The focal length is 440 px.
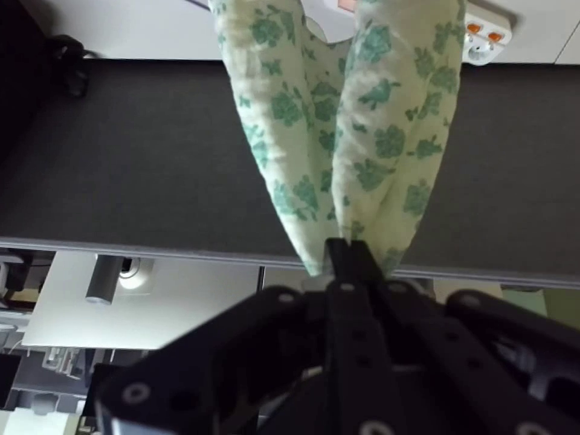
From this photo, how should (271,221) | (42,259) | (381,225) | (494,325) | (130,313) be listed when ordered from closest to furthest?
(494,325)
(381,225)
(271,221)
(130,313)
(42,259)

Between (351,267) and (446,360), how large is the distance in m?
0.056

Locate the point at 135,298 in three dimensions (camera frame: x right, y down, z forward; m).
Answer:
(-0.384, 0.201, 1.081)

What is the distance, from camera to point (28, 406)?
10.297 ft

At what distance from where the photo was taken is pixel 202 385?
0.088 metres

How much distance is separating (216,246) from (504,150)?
52.1cm

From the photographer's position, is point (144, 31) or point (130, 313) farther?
point (130, 313)

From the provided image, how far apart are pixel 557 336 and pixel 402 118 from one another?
0.095 meters

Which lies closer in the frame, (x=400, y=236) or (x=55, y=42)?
(x=400, y=236)

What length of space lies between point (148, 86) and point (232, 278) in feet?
1.607

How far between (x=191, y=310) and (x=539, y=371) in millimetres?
1018

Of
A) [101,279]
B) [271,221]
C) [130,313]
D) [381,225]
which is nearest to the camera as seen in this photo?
[381,225]

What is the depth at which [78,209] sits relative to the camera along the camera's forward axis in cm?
75.6

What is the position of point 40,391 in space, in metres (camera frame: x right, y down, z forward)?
(-1.783, 1.241, 3.073)

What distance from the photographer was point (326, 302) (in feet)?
0.401

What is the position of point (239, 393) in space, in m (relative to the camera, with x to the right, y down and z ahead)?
(-0.012, 0.042, 0.106)

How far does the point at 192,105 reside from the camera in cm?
85.2

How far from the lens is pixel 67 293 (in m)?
1.115

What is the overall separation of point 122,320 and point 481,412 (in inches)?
43.15

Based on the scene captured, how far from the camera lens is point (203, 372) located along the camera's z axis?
9.1 cm

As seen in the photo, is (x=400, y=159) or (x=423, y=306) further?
(x=400, y=159)

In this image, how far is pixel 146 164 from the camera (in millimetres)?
794

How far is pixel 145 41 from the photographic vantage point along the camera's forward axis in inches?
33.24
